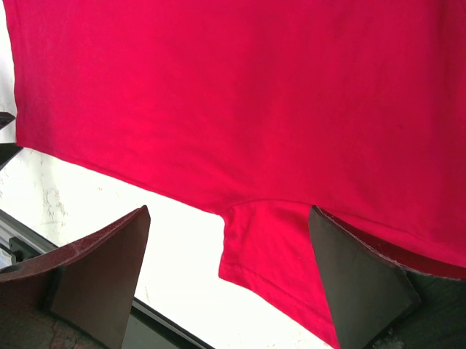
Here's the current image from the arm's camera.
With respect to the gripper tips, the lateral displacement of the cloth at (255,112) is 22 mm to the right.
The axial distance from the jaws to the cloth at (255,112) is 113 mm.
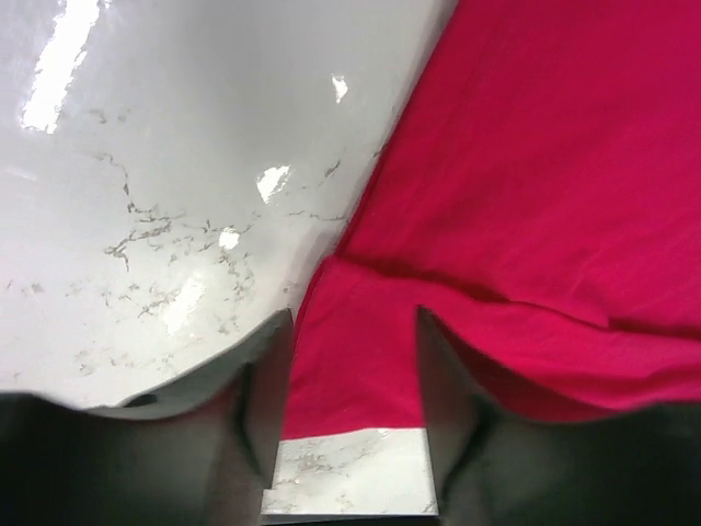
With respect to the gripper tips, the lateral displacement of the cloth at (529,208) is 74 mm to the right.
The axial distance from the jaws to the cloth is 50 mm.
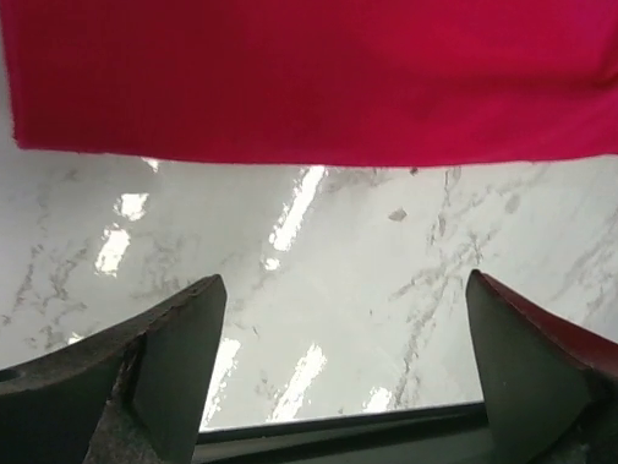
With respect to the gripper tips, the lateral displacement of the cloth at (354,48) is 4 mm to the right.
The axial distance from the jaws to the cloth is 84 mm.
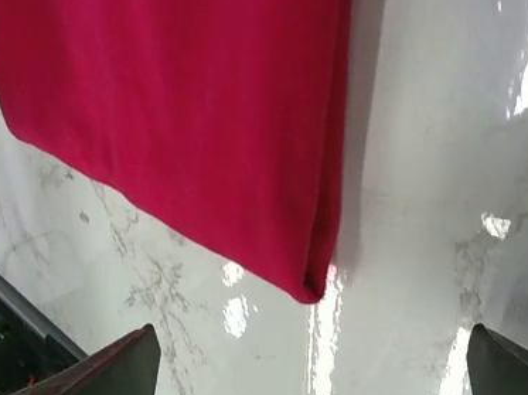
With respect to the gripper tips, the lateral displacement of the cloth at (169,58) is 45 mm to the left.
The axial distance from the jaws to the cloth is 82 mm.
